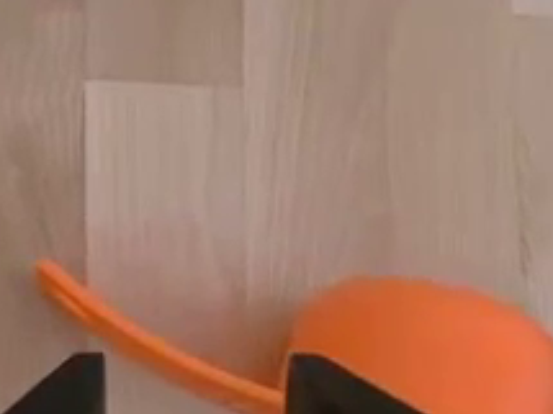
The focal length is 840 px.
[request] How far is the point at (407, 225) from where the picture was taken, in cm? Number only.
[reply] 26.0
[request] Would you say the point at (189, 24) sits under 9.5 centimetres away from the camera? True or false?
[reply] False.
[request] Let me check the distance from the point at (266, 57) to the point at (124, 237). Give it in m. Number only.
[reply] 0.068
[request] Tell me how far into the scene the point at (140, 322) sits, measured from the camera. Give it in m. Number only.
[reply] 0.219
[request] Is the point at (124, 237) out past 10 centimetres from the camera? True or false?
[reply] True.
